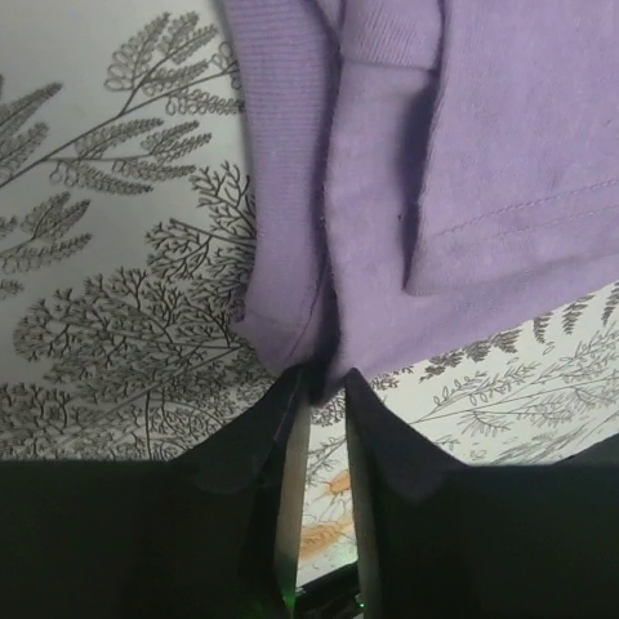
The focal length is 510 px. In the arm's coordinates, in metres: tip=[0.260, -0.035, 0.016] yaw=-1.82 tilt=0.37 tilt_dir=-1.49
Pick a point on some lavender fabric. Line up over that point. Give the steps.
Lavender fabric: at (497, 157)
Going straight down, the gripper lands at: (323, 375)
Error right in the image: about 0.038 m
Error up in the image: about 0.065 m
Image right, in the arm's axes = (cos(yaw), sin(yaw)) = (cos(-1.82), sin(-1.82)) = (-0.247, -0.969)
Image up, in the arm's axes = (-sin(yaw), cos(yaw)) = (0.969, -0.247)
Move = error right * image right + error up * image up = 0.038 * (-0.247, -0.969) + 0.065 * (0.969, -0.247) = (0.054, -0.053) m
Target = tip + move = (0.260, -0.035) + (0.054, -0.053) = (0.314, -0.088) m
Distance to move = sqrt(0.054^2 + (-0.053)^2) = 0.076 m
Lined up before the move (within 0.02 m)? 0.076 >= 0.02, so no
